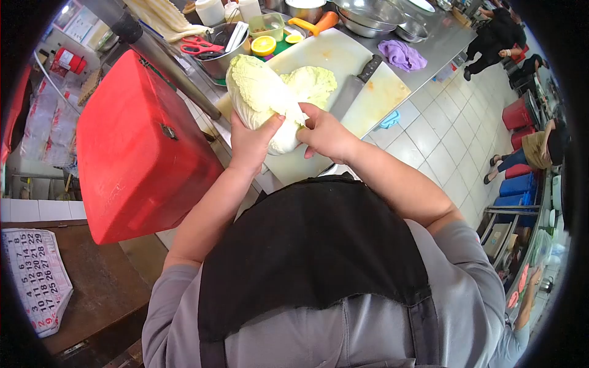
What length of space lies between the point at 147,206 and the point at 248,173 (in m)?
0.393

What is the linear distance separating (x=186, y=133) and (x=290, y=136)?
496mm

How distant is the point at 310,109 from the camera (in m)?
0.325

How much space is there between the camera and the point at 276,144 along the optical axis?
0.326 meters

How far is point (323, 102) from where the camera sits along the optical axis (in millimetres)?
439

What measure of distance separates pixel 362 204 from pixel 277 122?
0.184m

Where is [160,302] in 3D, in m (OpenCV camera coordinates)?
(-0.165, 0.148, 0.169)

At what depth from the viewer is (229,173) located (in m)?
0.306

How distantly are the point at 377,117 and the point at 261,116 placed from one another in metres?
0.332

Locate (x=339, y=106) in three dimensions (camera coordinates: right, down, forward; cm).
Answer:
(13.2, -21.1, 43.7)

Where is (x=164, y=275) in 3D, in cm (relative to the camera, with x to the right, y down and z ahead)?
(-18.4, 13.0, 21.6)

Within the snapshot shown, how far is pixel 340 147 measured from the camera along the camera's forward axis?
0.931 ft

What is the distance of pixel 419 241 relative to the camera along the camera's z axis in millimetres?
164

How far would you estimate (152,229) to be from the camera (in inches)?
23.62

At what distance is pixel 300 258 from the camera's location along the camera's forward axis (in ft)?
0.596

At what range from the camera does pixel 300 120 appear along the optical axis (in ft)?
1.027
